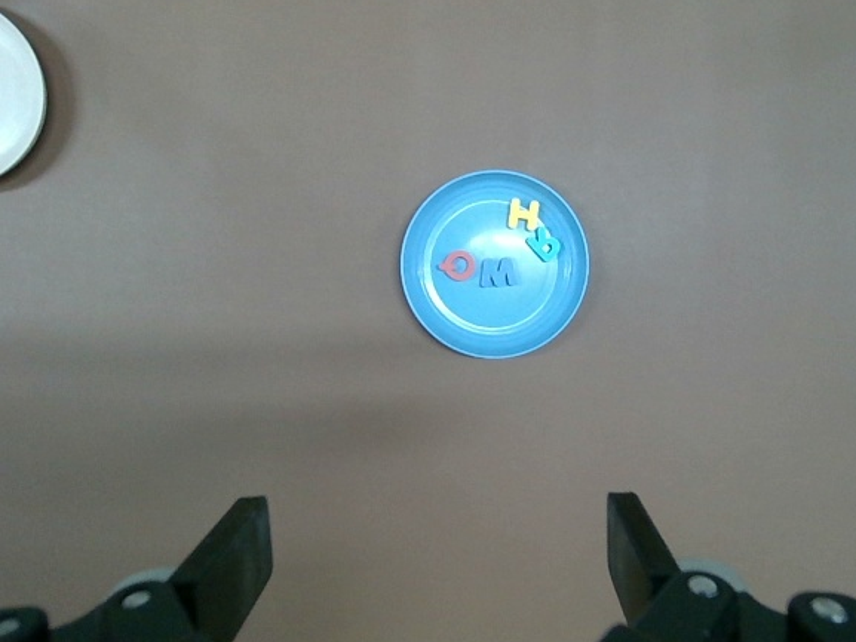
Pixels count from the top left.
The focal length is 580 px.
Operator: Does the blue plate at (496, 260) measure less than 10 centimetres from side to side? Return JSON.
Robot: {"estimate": false}
